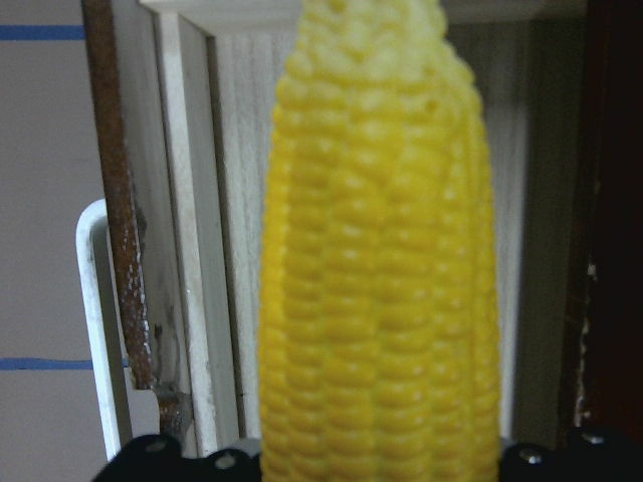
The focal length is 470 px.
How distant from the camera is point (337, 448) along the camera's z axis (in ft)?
0.30

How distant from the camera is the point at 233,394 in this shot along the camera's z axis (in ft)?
0.71

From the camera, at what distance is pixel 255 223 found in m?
0.22

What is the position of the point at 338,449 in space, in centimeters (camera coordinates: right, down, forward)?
(0.3, 4.1, 9.3)

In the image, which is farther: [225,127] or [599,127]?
[225,127]

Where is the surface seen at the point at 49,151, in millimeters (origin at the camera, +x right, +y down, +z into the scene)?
(-196, -65, 331)

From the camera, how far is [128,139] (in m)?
0.15

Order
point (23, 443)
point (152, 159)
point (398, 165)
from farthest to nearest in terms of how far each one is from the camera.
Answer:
point (23, 443)
point (152, 159)
point (398, 165)

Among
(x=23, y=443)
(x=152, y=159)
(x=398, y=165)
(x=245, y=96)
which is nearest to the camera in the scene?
(x=398, y=165)

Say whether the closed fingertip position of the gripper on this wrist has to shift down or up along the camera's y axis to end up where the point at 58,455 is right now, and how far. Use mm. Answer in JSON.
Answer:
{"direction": "down", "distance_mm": 114}

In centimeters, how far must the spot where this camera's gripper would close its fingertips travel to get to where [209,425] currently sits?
7.3

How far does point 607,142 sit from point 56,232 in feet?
1.14

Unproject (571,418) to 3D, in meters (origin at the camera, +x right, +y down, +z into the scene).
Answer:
(0.077, 0.055, 0.146)

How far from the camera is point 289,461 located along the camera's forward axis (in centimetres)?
9.8

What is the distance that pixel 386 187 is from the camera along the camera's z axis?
0.285 ft

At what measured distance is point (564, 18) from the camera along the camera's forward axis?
19.3 centimetres

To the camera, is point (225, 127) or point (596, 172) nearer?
point (596, 172)

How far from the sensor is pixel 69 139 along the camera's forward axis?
330 millimetres

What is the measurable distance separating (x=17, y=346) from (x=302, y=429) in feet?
1.16

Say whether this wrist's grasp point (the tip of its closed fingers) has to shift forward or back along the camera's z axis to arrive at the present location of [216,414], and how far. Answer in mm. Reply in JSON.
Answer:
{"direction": "forward", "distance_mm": 37}

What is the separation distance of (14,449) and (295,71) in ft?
1.39

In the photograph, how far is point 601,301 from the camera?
13.7 cm

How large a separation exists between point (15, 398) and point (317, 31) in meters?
0.40

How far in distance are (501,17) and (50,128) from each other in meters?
0.30

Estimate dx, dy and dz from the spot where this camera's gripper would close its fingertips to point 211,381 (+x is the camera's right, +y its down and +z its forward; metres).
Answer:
(-0.059, 0.000, 0.033)

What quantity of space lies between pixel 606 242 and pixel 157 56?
161 mm

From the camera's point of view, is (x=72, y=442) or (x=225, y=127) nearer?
(x=225, y=127)
